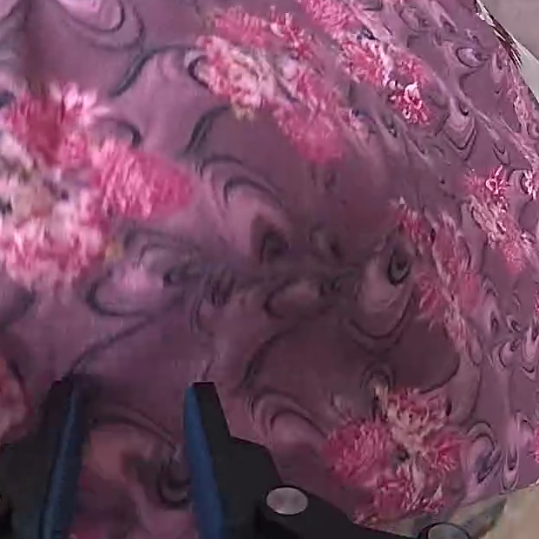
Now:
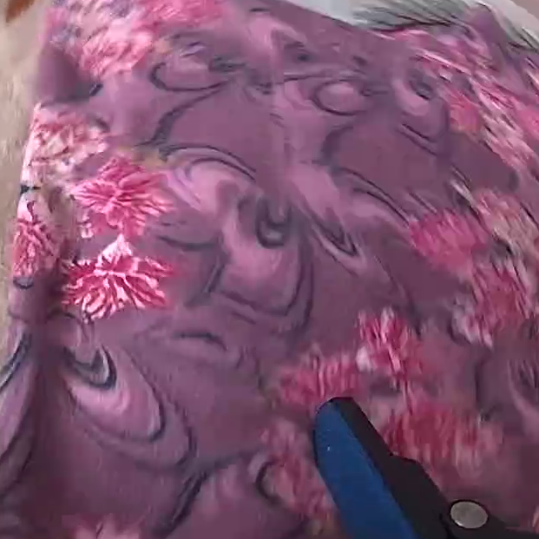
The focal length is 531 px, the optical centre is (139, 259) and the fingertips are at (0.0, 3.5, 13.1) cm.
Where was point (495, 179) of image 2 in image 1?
out of view
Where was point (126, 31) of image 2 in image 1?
out of view
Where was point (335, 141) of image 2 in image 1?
out of view
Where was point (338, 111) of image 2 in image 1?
out of view
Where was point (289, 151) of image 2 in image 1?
out of view
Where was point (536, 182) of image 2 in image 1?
[398, 17]
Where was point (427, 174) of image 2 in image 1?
out of view
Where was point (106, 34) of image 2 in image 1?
out of view
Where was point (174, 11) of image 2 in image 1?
out of view
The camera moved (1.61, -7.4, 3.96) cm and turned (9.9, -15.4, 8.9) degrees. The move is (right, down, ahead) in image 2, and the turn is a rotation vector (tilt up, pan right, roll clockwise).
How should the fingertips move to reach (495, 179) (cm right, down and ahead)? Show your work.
Match in image 1: out of view, so can't triangulate
Depth ≈ 15.5 cm
Right of the camera ≈ 12.5 cm
Down from the camera ≈ -2.8 cm
Offset = (right, down, depth) - fingertips = (12.5, -2.8, 15.5) - (0.0, 3.5, 13.1) = (12.5, -6.3, 2.4) cm
Between the fingers? no
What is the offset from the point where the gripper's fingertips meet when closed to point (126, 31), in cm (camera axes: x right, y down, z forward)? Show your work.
Match in image 1: out of view, so can't triangulate
Depth ≈ 14.0 cm
Right of the camera ≈ -0.4 cm
Down from the camera ≈ -6.4 cm
Offset = (right, down, depth) - fingertips = (-0.4, -6.4, 14.0) - (0.0, 3.5, 13.1) = (-0.4, -9.9, 0.9) cm
Between the fingers? no
